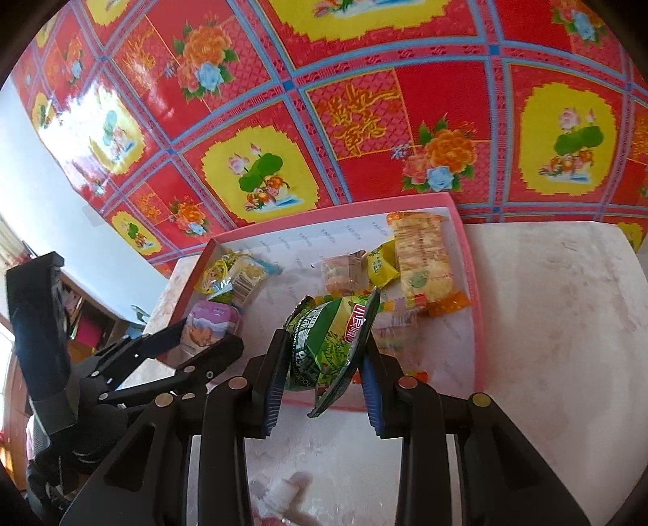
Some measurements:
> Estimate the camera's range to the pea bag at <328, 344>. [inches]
3.9 inches
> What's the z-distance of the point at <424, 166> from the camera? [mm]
178 millimetres
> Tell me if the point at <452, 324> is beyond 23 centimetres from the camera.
nope
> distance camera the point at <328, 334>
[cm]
10.1 centimetres
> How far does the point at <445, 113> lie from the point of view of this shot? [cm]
13.6 centimetres
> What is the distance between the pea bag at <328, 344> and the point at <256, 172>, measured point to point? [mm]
185 millimetres
